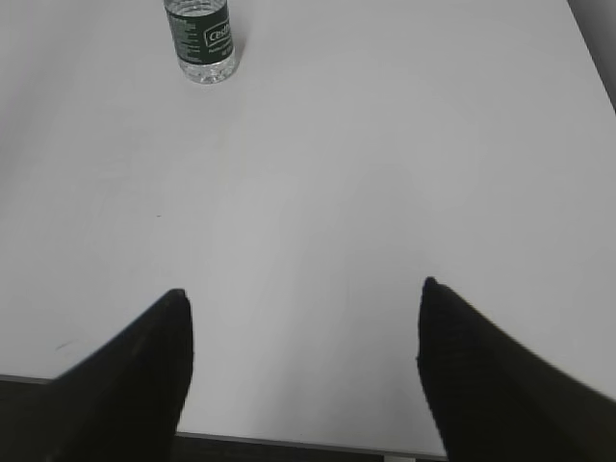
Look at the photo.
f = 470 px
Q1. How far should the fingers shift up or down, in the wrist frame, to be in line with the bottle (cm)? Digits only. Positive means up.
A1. 3.8

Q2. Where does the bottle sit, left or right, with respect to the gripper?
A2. left

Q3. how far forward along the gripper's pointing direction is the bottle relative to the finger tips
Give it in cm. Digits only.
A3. 39.6

